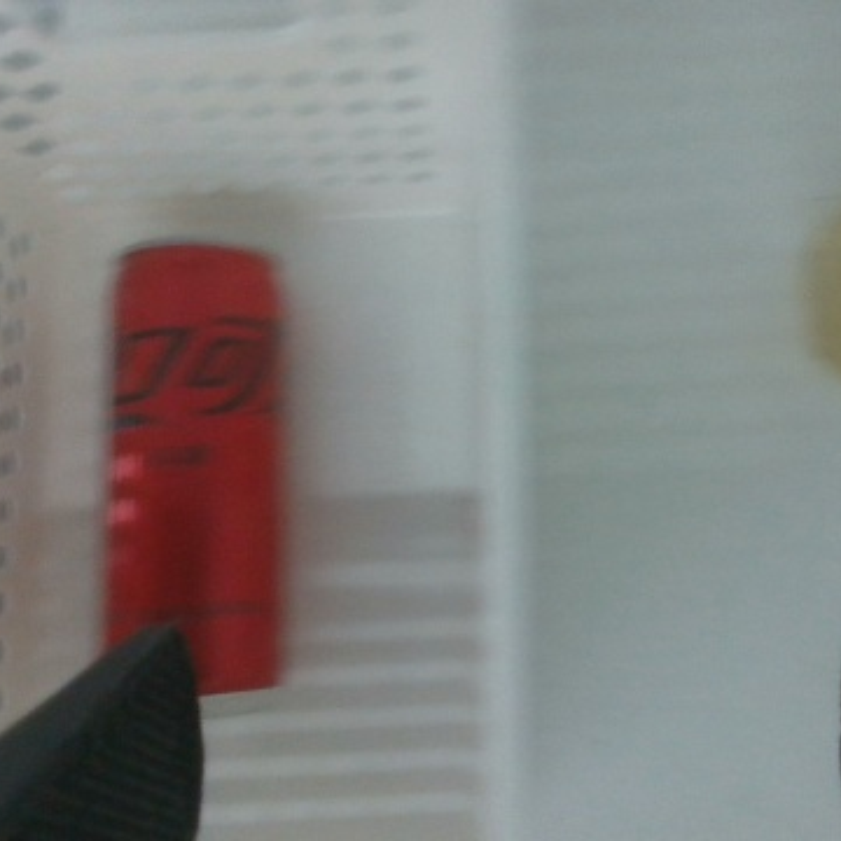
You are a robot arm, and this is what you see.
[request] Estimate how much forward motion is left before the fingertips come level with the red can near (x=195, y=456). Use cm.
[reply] ~17.5 centimetres
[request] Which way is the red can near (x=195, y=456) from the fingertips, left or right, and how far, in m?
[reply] Left by 0.086 metres
